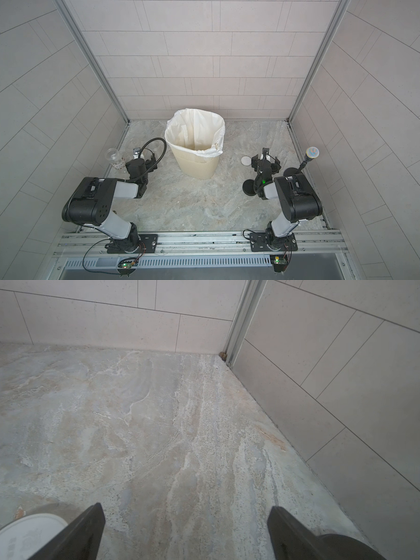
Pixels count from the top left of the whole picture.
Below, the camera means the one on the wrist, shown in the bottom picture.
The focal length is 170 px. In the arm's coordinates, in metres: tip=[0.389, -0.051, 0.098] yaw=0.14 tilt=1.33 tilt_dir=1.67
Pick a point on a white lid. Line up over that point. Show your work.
White lid: pixel (21, 534)
Where the gripper would land: (169, 556)
Gap right in the image ≈ -0.123 m
Gap up in the image ≈ 0.007 m
Image right, in the arm's axes = (cos(yaw), sin(yaw)) = (cos(0.14), sin(0.14)) = (0.990, 0.140)
Image up, in the arm's axes = (-sin(yaw), cos(yaw)) = (-0.140, 0.990)
Move = gap right * image right + gap up * image up = -0.123 * (0.990, 0.140) + 0.007 * (-0.140, 0.990) = (-0.123, -0.010) m
Goal = tip + move = (0.389, -0.051) + (-0.123, -0.010) = (0.266, -0.061) m
Length of the move = sqrt((-0.123)^2 + (-0.010)^2) = 0.123 m
Lined up before moving (within 0.02 m)? 0.123 >= 0.02, so no
